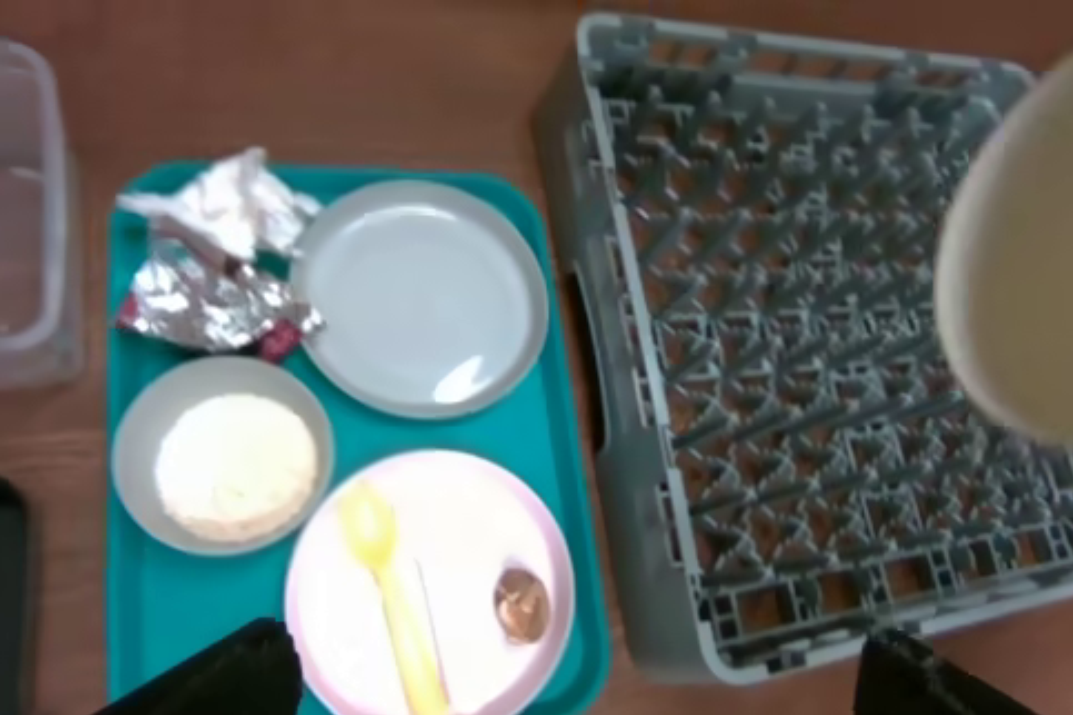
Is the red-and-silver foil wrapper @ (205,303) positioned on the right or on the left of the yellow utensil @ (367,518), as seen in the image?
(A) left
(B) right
A

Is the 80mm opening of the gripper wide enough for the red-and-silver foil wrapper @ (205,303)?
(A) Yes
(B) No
A

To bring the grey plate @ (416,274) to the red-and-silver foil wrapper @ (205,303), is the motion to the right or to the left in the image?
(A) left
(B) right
A

